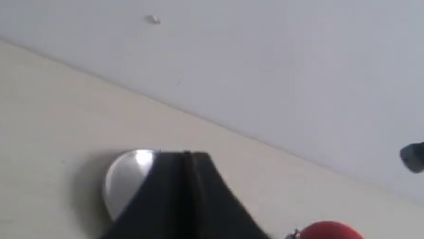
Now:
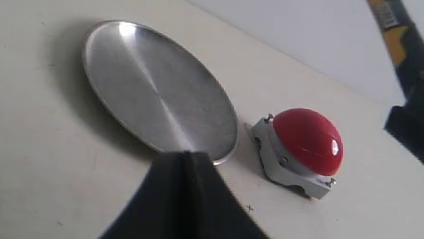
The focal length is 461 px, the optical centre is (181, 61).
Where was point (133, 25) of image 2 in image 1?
[150, 152]
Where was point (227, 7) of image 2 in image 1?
[241, 120]
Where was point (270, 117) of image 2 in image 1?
[296, 232]
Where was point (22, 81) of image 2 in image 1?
[45, 223]
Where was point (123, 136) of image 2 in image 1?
out of view
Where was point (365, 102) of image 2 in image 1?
[397, 201]
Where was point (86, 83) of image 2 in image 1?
[107, 217]
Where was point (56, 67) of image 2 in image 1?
[78, 204]
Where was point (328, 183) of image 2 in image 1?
out of view
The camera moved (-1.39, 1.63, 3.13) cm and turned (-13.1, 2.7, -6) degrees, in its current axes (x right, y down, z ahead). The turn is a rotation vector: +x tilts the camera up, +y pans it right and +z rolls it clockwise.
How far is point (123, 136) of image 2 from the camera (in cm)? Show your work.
Match in image 1: out of view, so can't triangulate
Estimated depth ≈ 42.1 cm
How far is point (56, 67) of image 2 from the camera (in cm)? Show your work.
Match in image 1: (78, 204)
Lens distortion: small
Without the rotation = (78, 204) rotated by (13.1, -2.7, 6) degrees = (51, 83)
Shift in y = 83 - 67 = 16 px
Pixels from centre = 83 - 61 = 22 px
Depth = (focal length × move down - pixels from centre × move ahead) / shift = (461 × 1.63 - 22 × 3.13) / 16 = (751.43 - 68.86) / 16 = 682.57 / 16 = 42.7 cm
